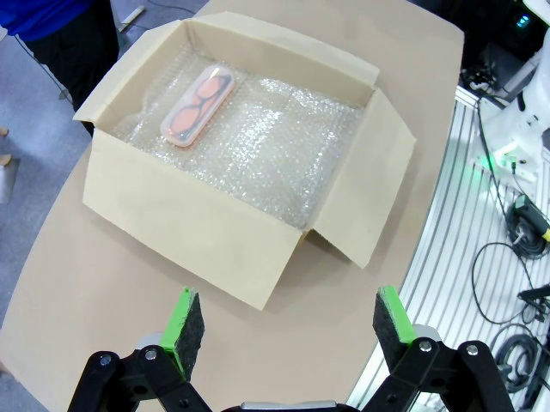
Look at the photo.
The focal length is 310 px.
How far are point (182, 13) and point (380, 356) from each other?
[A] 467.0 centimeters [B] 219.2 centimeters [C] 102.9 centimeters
[B]
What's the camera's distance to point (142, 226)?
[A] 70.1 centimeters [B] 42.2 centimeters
[B]
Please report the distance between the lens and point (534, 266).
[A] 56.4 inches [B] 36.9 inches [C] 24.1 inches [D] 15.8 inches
[C]
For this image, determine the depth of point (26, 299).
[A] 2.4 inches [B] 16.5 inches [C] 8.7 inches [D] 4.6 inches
[B]
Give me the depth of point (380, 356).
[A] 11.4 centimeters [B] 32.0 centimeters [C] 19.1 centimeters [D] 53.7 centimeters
[D]
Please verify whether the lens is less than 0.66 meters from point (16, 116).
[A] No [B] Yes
[A]
